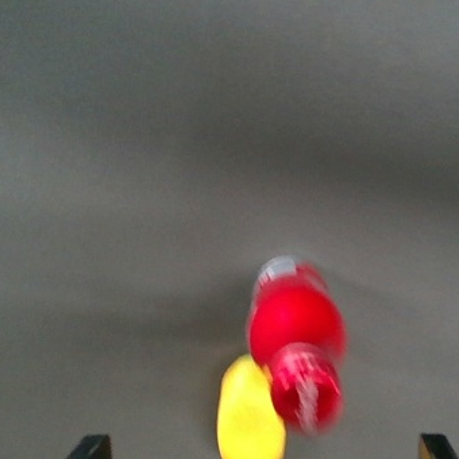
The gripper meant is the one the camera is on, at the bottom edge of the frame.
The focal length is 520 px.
How far sideways, vertically and forward or back is the bottle at pixel (294, 324) from the tool tip in inches?
0in right; 1in up; 3in forward
